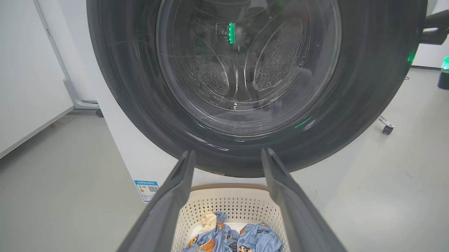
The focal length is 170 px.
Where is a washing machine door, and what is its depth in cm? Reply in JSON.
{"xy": [115, 87], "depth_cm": 30.4}
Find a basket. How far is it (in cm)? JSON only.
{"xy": [228, 206], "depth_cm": 51.5}
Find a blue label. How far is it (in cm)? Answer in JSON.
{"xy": [147, 189], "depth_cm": 52.0}
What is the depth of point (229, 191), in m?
0.49
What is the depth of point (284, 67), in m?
0.34
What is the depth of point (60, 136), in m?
0.91
